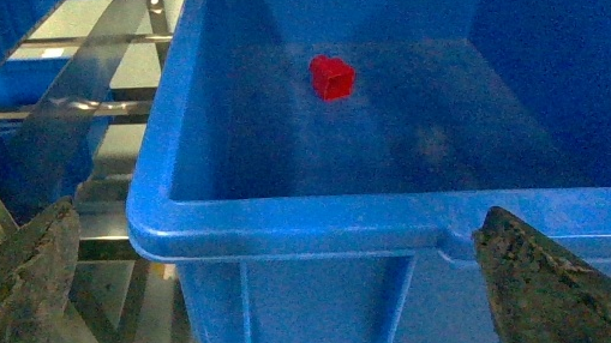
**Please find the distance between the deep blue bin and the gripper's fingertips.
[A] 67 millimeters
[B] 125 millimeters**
[A] 67 millimeters

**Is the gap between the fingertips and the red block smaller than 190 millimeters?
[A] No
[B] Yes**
[A] No

